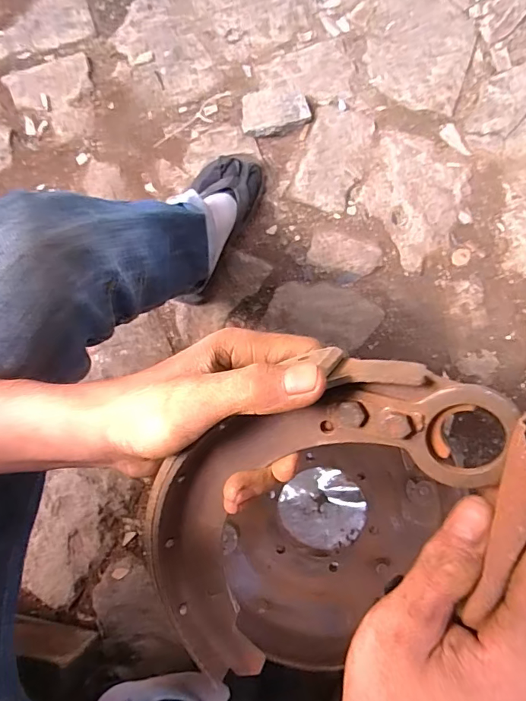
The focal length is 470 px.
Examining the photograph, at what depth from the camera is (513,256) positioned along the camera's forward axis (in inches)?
29.01

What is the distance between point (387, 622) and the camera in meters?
0.16

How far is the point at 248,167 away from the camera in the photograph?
737 millimetres

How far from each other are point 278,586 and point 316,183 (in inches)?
23.12

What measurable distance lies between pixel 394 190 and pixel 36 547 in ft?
2.43

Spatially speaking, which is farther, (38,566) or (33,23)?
(33,23)

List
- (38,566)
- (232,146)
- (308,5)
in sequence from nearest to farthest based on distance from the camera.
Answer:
(38,566)
(232,146)
(308,5)

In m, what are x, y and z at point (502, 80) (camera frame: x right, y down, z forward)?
(0.393, -0.429, 0.831)

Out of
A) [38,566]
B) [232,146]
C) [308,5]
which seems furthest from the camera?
[308,5]

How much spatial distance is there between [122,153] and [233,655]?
757 millimetres

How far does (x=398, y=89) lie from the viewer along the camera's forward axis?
2.706ft

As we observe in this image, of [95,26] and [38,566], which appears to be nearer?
[38,566]

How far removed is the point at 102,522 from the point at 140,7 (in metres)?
0.85

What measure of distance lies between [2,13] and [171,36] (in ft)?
1.01

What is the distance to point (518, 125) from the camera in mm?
803

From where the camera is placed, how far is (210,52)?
2.786 ft

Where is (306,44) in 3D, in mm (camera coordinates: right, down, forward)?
(74, -502, 863)

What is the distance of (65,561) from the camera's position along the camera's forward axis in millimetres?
595

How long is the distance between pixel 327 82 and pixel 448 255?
35.7cm

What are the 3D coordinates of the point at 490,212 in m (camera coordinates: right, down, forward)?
(0.356, -0.204, 0.763)

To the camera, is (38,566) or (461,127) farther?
(461,127)

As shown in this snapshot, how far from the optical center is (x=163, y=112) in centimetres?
82.3

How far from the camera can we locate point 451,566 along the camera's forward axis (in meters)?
0.16
